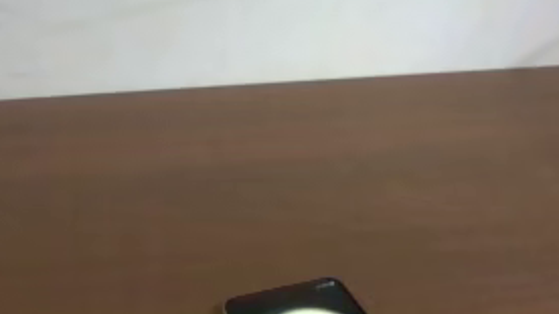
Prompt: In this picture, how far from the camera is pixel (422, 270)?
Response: 40.8 cm

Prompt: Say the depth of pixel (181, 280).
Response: 38.0 cm

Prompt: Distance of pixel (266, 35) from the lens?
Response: 63.2 cm

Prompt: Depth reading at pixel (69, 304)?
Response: 35.1 cm

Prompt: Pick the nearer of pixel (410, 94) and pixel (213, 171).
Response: pixel (213, 171)

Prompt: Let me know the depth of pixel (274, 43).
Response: 63.9 cm

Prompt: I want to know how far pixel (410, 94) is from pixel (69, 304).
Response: 40.4 cm

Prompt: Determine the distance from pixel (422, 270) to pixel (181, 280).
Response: 14.4 cm

